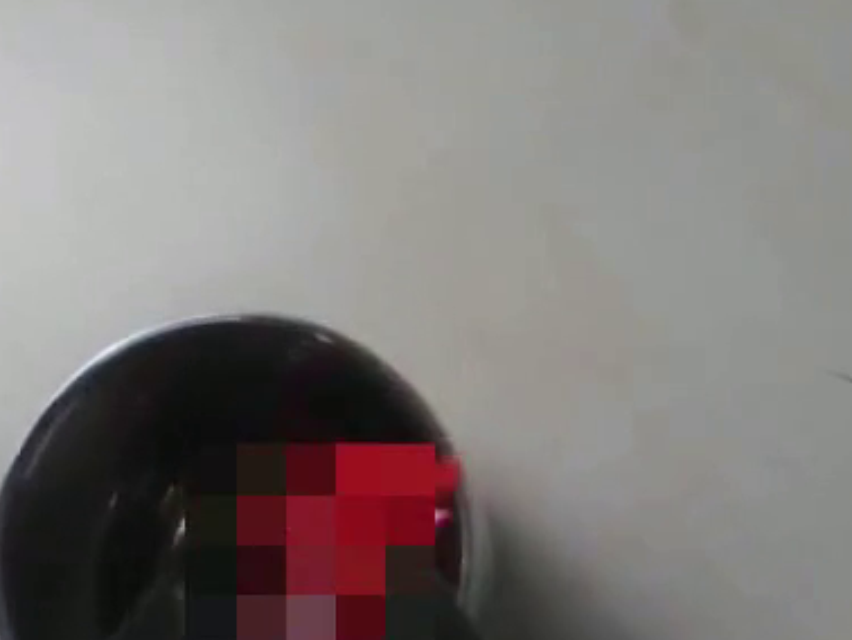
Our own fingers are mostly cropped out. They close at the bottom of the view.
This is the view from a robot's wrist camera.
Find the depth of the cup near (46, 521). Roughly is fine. 167 millimeters
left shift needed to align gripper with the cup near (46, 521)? yes
